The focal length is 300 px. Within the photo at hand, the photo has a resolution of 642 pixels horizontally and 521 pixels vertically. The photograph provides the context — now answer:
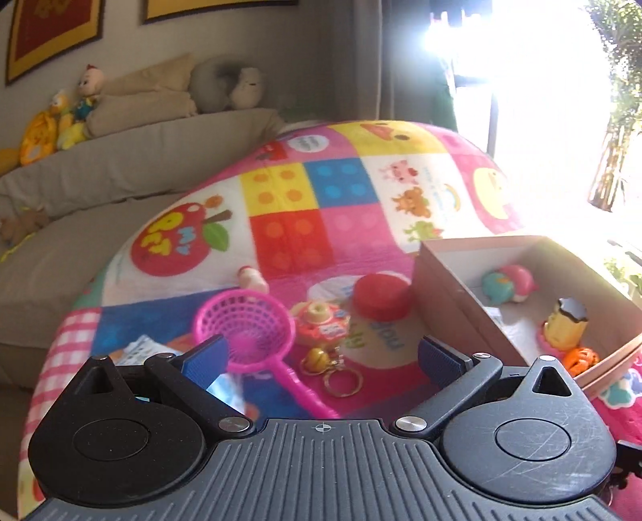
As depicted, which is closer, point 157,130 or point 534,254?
point 534,254

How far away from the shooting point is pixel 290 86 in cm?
114.1

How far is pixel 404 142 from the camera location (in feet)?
1.742

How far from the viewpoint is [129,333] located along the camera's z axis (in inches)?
10.09

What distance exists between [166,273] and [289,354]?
0.606ft

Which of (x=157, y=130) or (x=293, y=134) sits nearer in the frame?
(x=293, y=134)

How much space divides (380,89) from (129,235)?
0.800m

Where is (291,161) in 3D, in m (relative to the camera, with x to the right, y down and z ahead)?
(-0.049, -0.166, 0.462)

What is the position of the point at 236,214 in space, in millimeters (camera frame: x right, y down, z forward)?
(-114, -67, 385)

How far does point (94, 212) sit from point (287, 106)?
2.925 ft

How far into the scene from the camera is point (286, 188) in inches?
16.73

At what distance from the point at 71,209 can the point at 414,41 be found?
1522mm

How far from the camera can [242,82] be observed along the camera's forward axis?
1.008 m

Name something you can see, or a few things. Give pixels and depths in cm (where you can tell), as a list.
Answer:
- pink toy sieve (244, 325)
- orange apple toy (318, 320): 25.8 cm
- gold bell keyring (321, 358)
- red round lid (381, 296): 29.7 cm
- small white bottle (252, 278): 31.3 cm

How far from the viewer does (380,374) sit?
23.0cm

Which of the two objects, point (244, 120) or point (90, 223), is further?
point (244, 120)

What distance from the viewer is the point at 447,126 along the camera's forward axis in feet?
4.363

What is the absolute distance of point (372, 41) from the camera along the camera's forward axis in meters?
0.666
